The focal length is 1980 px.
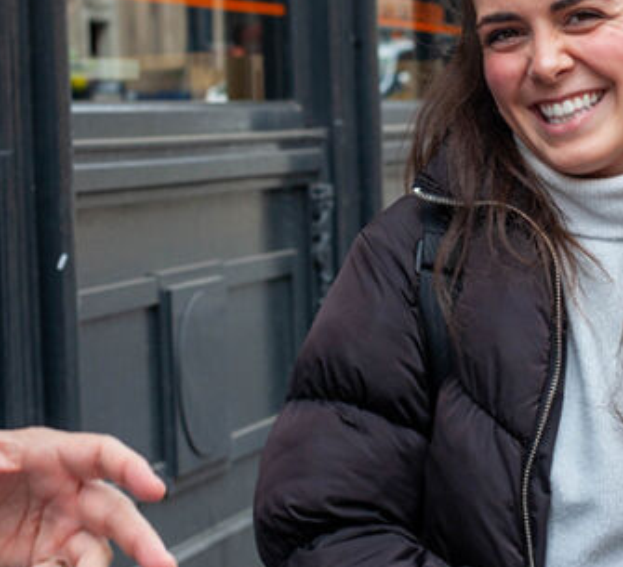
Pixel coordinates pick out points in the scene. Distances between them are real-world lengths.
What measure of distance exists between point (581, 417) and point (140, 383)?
2.22 m

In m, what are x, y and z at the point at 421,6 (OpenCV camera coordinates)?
(0.37, -0.94, 6.71)

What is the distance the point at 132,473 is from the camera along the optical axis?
1610 mm

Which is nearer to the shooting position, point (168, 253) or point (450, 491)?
point (450, 491)

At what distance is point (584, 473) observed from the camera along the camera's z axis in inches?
90.8

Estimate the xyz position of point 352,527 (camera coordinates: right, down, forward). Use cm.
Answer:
(5, 28, 229)

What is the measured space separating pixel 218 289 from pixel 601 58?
2432 millimetres

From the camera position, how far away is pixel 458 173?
246 cm

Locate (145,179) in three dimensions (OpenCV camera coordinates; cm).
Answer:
(-37, -23, 442)

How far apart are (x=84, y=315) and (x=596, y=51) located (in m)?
1.97

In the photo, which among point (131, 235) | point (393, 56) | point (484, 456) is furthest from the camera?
point (393, 56)

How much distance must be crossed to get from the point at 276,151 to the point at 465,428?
2.92 meters

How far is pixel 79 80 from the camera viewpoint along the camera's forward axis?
15.0 feet

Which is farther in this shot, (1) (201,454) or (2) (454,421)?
(1) (201,454)

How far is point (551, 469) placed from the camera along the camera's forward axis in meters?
2.28

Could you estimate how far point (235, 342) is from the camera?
16.1 ft

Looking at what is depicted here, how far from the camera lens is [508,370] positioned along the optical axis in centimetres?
229

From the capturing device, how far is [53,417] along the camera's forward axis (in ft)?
12.9

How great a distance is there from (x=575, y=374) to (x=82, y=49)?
251 cm

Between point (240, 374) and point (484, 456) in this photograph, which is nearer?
point (484, 456)

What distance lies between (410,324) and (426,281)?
60 mm

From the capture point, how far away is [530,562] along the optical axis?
2279 mm

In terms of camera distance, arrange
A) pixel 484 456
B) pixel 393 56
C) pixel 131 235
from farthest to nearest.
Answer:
pixel 393 56, pixel 131 235, pixel 484 456
